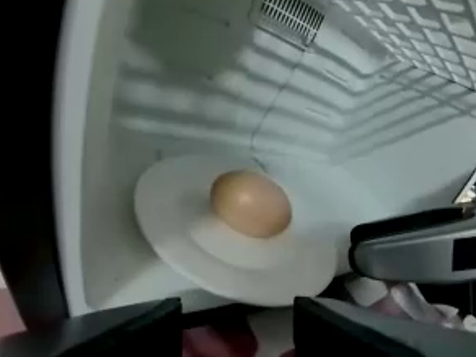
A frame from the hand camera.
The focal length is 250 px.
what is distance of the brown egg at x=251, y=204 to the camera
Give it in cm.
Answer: 15
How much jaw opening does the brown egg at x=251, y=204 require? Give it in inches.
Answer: 2
